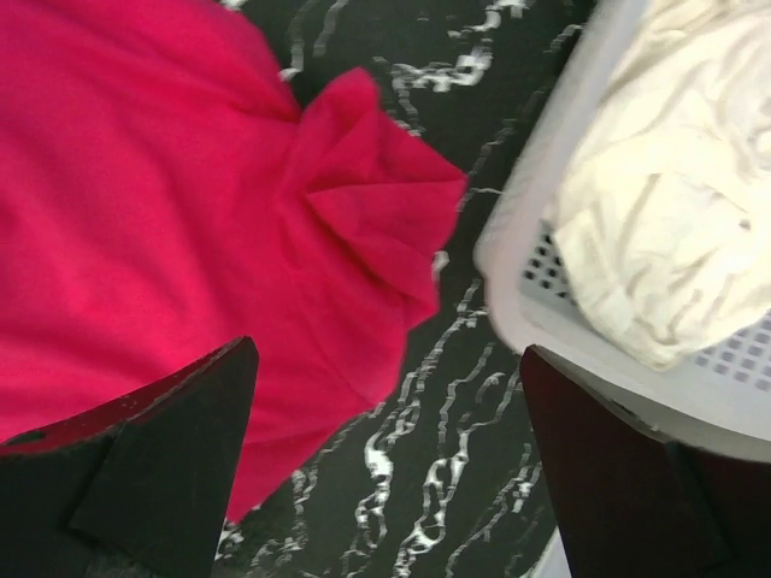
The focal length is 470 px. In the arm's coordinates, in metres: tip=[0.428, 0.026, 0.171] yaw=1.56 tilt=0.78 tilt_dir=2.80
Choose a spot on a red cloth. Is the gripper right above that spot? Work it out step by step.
Red cloth: pixel (186, 213)
Going straight down, the gripper lands at: (313, 294)
Offset right in the image ~ -0.070 m
Offset up in the image ~ 0.048 m
Image right, in the arm's axes = (cos(yaw), sin(yaw)) = (cos(1.56), sin(1.56)) = (0.011, 1.000)
Image up, in the arm's axes = (-sin(yaw), cos(yaw)) = (-1.000, 0.011)
Move = offset right * image right + offset up * image up = -0.070 * (0.011, 1.000) + 0.048 * (-1.000, 0.011) = (-0.049, -0.069) m
Target = tip + move = (0.428, 0.026) + (-0.049, -0.069) = (0.379, -0.043) m
Distance to move = sqrt((-0.049)**2 + (-0.069)**2) = 0.085 m
Lined up (within 0.02 m)? 0.085 >= 0.02, so no
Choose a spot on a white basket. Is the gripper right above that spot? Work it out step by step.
White basket: pixel (721, 388)
Going straight down, the gripper lands at: (313, 294)
Offset right in the image ~ 0.283 m
Offset up in the image ~ -0.076 m
Image right, in the arm's axes = (cos(yaw), sin(yaw)) = (cos(1.56), sin(1.56)) = (0.011, 1.000)
Image up, in the arm's axes = (-sin(yaw), cos(yaw)) = (-1.000, 0.011)
Move = offset right * image right + offset up * image up = 0.283 * (0.011, 1.000) + (-0.076) * (-1.000, 0.011) = (0.079, 0.282) m
Target = tip + move = (0.428, 0.026) + (0.079, 0.282) = (0.507, 0.308) m
Distance to move = sqrt(0.079**2 + 0.282**2) = 0.293 m
Lined up (within 0.02 m)? 0.293 >= 0.02, so no
